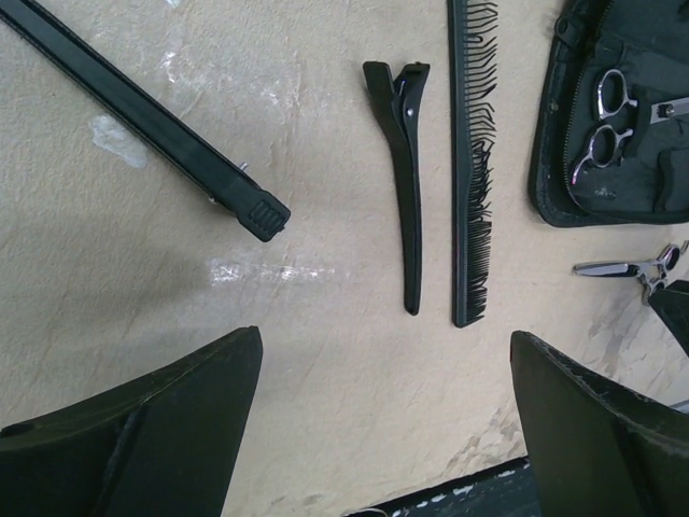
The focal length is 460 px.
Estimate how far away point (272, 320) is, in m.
0.187
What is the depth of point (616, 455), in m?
0.074
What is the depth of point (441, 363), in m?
0.259
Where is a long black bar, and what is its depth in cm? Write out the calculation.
Pixel: (259, 212)
Opposite edges: (125, 121), (148, 94)
Span in pixels = √((148 - 125)² + (121 - 94)²) = 35 px
Real span ≈ 1.0 cm
Depth = focal length · real span / span in pixels = 460 · 1.0 / 35 = 13.1 cm
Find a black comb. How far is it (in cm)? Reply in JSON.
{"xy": [466, 178], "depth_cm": 22.1}
